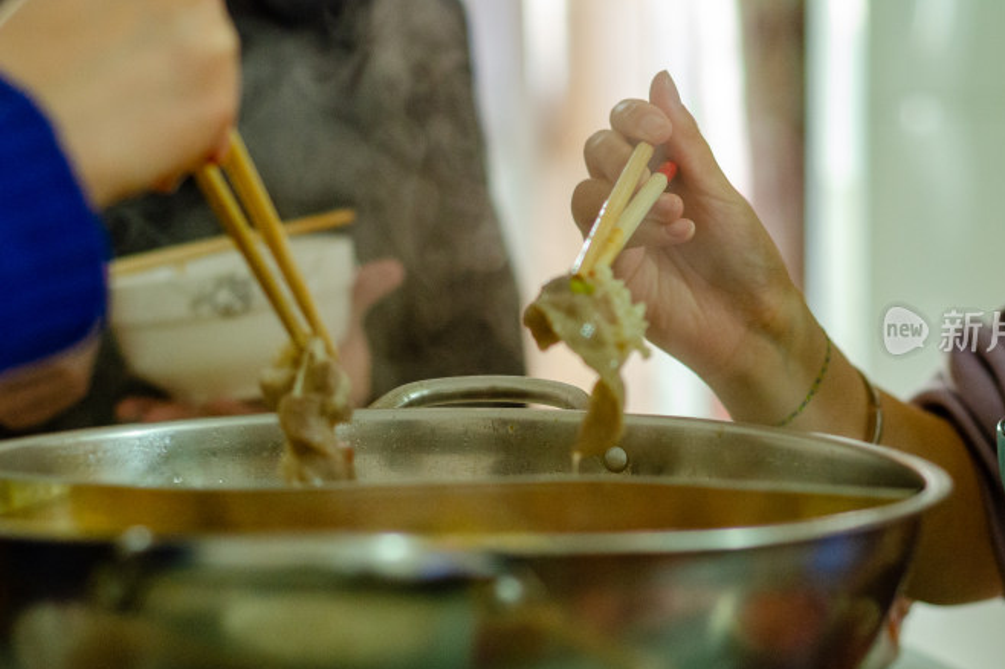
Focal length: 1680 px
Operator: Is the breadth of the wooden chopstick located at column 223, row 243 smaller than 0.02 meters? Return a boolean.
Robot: True
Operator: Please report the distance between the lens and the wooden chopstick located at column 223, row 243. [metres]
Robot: 0.949 meters
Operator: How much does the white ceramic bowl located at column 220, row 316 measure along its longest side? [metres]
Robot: 0.130 meters
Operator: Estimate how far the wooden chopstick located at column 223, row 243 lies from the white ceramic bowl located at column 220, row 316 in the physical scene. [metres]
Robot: 0.082 meters
